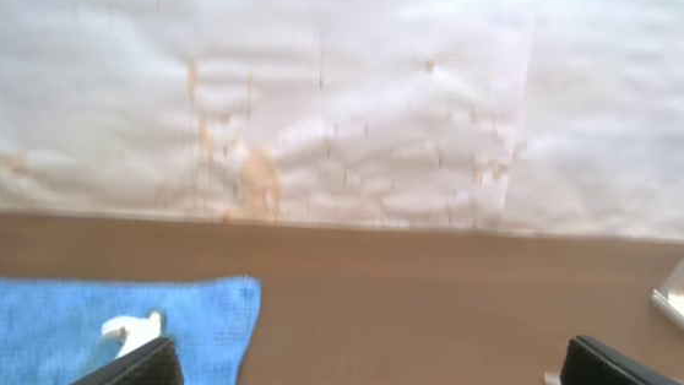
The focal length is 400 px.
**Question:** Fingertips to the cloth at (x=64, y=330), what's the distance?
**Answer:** 40.1 centimeters

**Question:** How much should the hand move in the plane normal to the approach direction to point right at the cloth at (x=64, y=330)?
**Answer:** 29.4 centimeters to the left, 19.0 centimeters down

